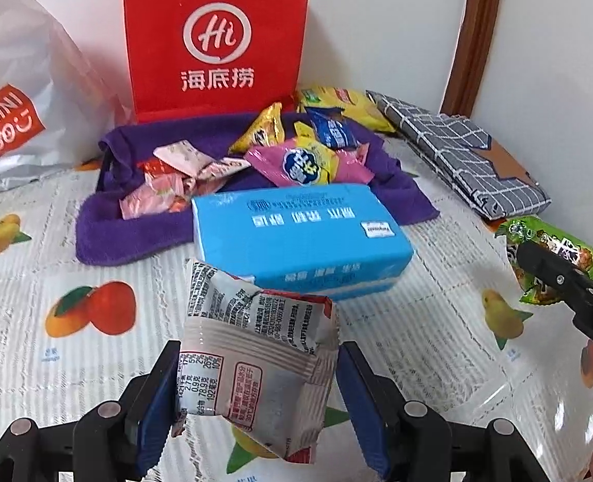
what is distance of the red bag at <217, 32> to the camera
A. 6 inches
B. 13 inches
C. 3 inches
B

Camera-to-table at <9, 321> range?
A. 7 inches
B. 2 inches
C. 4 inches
A

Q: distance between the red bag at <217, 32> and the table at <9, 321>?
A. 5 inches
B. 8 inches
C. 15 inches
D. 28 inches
C

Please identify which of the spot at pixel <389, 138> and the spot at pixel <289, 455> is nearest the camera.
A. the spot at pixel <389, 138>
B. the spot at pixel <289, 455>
B

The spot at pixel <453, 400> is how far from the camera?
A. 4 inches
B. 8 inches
B

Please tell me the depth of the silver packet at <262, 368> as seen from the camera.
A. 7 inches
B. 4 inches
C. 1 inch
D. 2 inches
B

